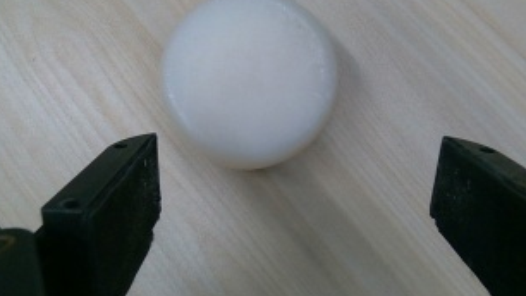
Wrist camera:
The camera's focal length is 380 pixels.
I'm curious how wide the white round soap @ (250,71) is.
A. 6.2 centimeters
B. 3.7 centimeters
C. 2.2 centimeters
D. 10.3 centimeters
A.
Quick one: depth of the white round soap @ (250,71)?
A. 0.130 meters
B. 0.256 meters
A.
